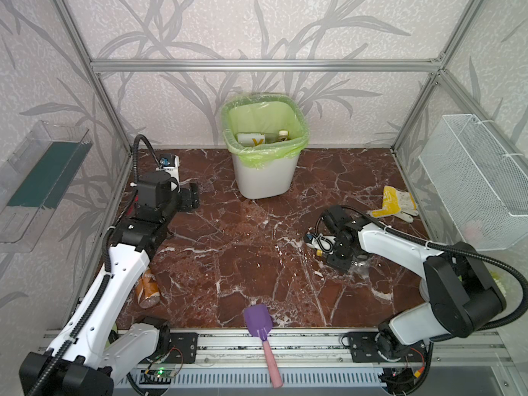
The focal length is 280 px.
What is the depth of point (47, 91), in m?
0.800
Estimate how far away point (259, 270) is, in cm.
90.0
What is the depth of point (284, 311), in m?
0.817
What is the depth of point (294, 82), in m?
1.051
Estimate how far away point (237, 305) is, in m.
0.826
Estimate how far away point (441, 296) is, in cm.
45.7
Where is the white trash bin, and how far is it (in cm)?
(251, 182), 97.7 cm
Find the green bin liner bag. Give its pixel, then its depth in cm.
(269, 114), 100.8 cm
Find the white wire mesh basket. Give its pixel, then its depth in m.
(499, 214), 0.625 m
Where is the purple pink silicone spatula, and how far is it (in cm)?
(258, 320), 78.7 cm
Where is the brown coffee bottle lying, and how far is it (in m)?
(149, 289), 0.807 m
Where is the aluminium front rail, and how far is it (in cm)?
(218, 349), 76.5 cm
